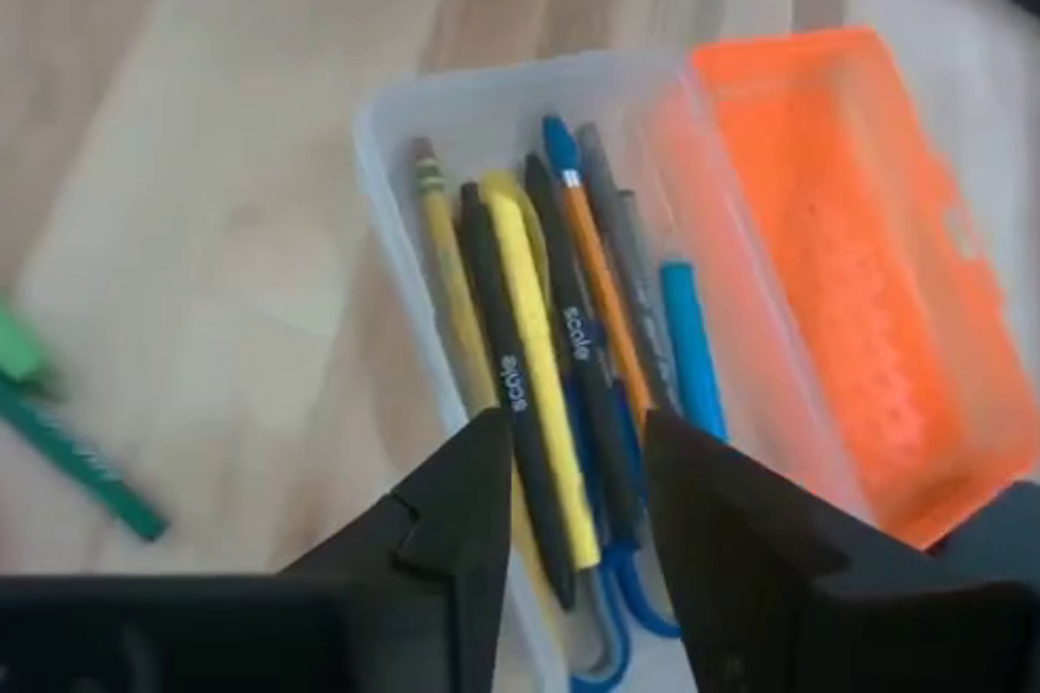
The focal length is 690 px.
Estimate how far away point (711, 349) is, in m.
0.277
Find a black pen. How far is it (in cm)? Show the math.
Location: (476, 220)
Opposite edges: (465, 187), (569, 609)
Apparent span = sqrt((569 - 465)^2 + (609 - 187)^2) = 435 px
Physical span ≈ 14.3 cm
Depth = focal length * physical span / apparent span = 690 * 14.3 / 435 = 22.7 cm
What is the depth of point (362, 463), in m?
0.216
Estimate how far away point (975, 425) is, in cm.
32.4
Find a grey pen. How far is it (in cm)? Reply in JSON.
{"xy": [622, 235], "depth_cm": 25.8}
